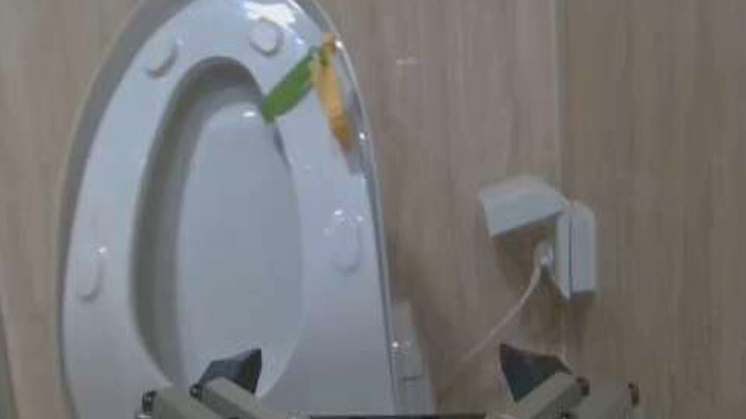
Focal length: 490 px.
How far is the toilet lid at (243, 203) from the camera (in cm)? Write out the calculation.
Real size ≈ 37.4 cm
Opposite edges: (60, 224), (375, 189)
Apparent size = √((375 - 60)² + (224 - 189)²) = 317 px
Distance from the camera = focal length × real size / apparent size = 490 × 37.4 / 317 = 57.8 cm
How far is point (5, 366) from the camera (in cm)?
94.7
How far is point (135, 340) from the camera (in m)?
0.546
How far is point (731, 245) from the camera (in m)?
0.470
